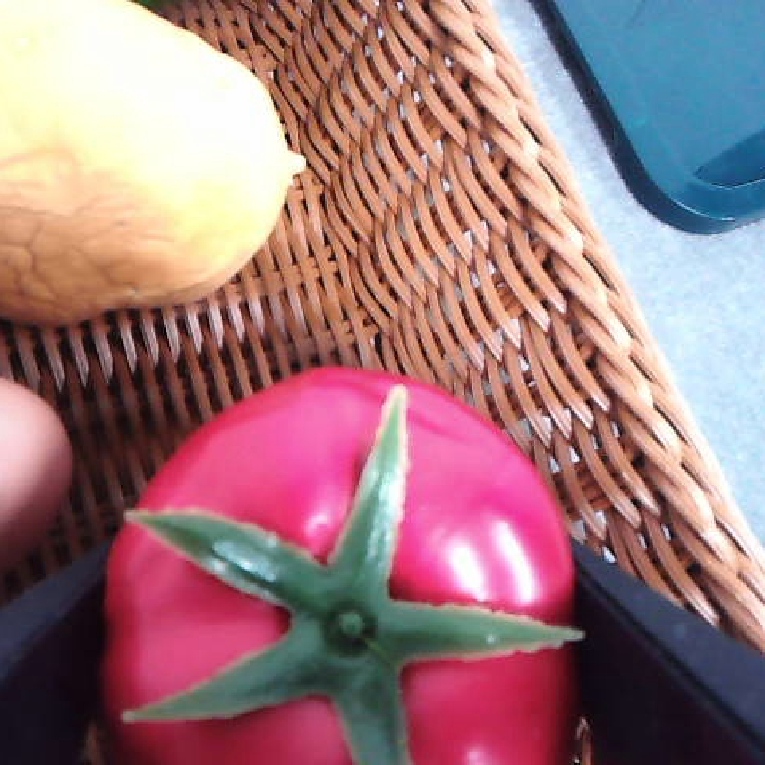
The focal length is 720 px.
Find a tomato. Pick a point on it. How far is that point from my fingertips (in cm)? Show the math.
Where the fingertips would meet: at (344, 557), depth ≈ 12.3 cm
Tomato: at (271, 654), depth ≈ 9.1 cm
Ahead = object depth - fingertip depth = 9.1 - 12.3 = -3.2 cm
Right of the fingertips ≈ -0.9 cm
Down from the fingertips ≈ 0.4 cm
Total distance = √(ahead² + right² + down²) = √((-3.2)² + (-0.9)² + 0.4²) = 3.3 cm
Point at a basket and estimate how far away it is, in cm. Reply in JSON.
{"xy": [434, 254], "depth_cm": 16.9}
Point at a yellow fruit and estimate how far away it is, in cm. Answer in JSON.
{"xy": [37, 160], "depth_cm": 12.4}
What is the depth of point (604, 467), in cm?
13.9
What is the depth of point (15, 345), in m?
0.170
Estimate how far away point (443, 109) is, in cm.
15.7
